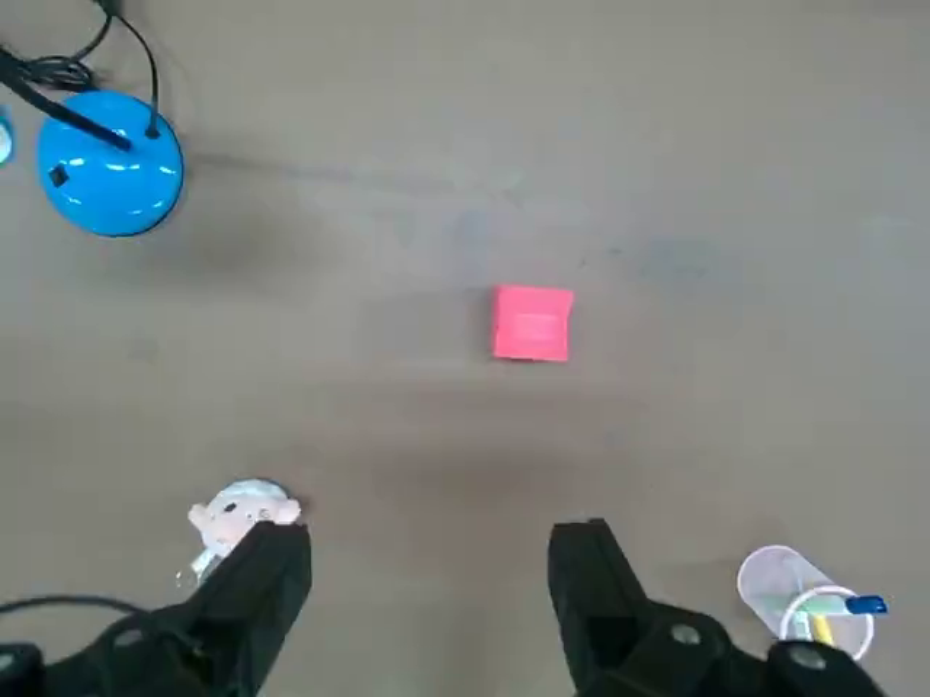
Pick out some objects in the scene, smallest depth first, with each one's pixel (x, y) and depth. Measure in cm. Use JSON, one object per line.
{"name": "pink square box", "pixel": [531, 323], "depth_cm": 47.0}
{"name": "blue desk lamp", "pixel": [108, 161], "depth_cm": 52.3}
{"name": "yellow marker", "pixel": [821, 630], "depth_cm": 52.8}
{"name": "blue marker", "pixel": [818, 604], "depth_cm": 53.0}
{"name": "white plush doll", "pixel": [221, 523], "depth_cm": 53.2}
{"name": "clear plastic cup", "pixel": [775, 581], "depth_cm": 58.4}

